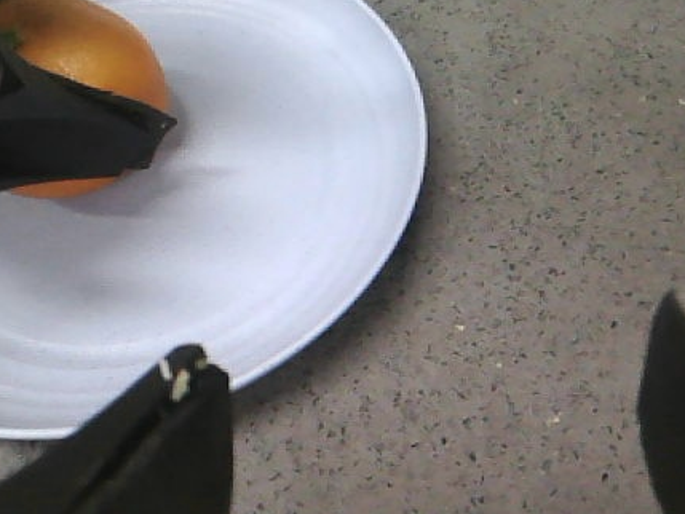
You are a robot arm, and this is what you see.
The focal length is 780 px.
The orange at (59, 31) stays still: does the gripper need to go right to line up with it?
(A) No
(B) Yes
(A)
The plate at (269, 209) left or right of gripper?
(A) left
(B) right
(A)
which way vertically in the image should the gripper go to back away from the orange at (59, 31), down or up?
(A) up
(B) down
(B)
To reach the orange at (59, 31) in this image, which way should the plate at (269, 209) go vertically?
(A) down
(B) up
(B)
